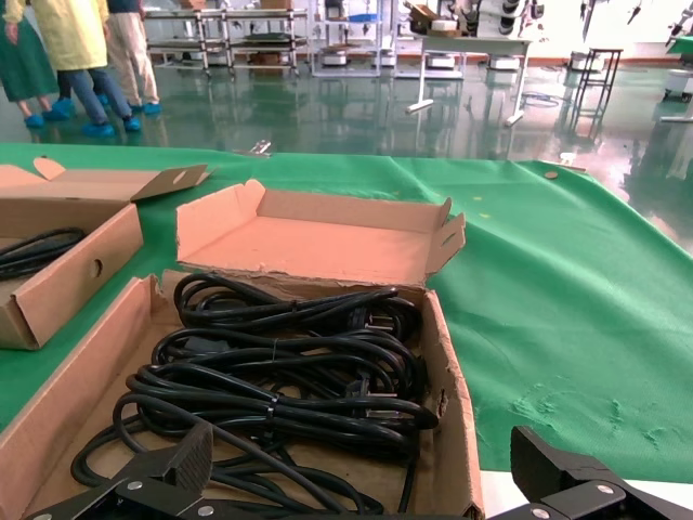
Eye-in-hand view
1. Which object has the greater depth, the point at [80, 129] or the point at [387, 228]?
A: the point at [387, 228] B: the point at [80, 129]
B
2. What depth would a depth sensor at the camera report for the point at [402, 421]?
A: 243 mm B: 492 mm
A
3. Which sits in front relative to the camera, the point at [399, 69] or the point at [34, 343]?
A: the point at [34, 343] B: the point at [399, 69]
A
4. The point at [80, 129] to the point at [325, 82], how far?
A: 2314 mm B: 225 mm C: 1063 mm D: 489 mm
A
